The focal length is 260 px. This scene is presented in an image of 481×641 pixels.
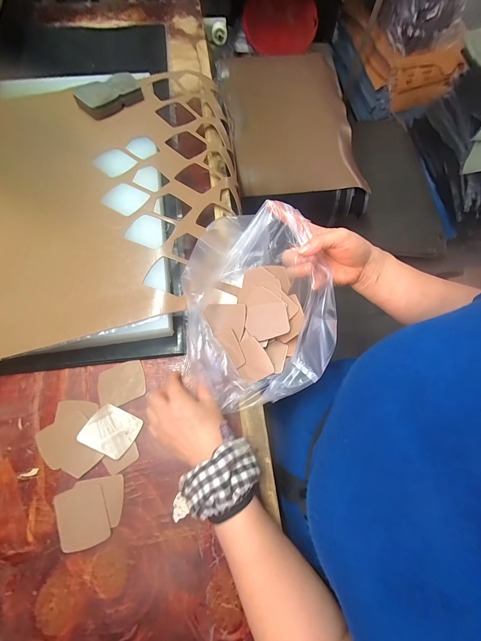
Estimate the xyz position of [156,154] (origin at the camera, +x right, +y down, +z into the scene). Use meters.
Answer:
(-0.159, -0.312, 0.494)

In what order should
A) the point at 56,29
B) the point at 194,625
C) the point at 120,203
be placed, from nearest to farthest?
the point at 194,625 → the point at 120,203 → the point at 56,29

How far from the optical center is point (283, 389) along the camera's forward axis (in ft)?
1.101

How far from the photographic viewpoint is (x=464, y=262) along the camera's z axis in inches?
56.36

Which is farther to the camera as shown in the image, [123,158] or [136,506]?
[123,158]

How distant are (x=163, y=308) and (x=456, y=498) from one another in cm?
35.2

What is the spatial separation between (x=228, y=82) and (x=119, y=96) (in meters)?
0.952

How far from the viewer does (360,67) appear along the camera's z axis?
1865mm

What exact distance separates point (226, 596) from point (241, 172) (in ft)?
3.790

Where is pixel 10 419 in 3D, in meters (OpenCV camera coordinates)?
(-0.327, 0.141, 0.363)

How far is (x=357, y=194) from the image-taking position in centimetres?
113.1

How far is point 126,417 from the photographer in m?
0.367

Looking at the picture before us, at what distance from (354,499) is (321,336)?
17.6 cm

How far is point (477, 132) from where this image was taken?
3.919ft

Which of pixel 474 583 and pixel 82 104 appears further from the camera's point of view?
pixel 82 104

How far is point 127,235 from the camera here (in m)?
0.441

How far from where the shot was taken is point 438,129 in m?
1.585

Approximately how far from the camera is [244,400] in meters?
0.363

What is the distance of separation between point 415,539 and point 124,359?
374 millimetres

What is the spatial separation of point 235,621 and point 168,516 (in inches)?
5.25

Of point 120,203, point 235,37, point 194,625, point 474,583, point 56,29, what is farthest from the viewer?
point 235,37

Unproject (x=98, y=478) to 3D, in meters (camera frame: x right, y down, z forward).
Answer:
(-0.188, 0.208, 0.340)

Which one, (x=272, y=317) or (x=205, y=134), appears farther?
(x=205, y=134)
